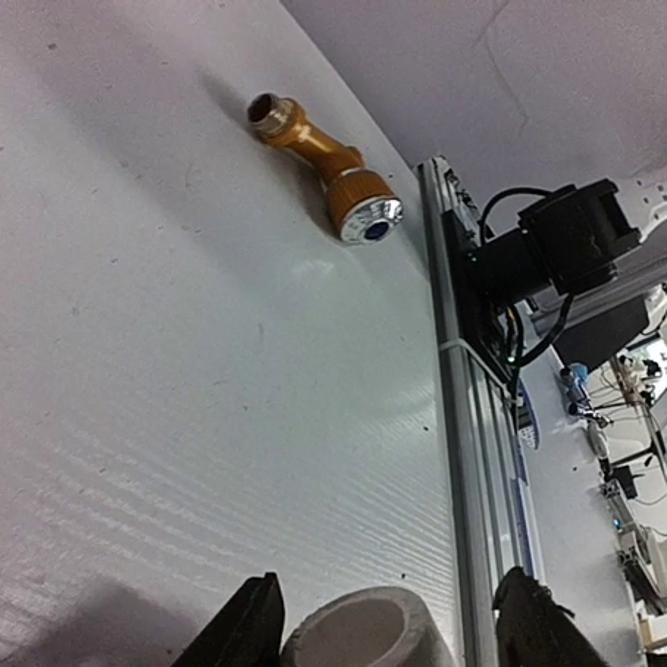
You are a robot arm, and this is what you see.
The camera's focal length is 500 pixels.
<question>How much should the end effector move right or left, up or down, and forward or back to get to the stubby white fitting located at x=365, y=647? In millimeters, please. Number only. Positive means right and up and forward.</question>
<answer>(-6, -4, -10)</answer>
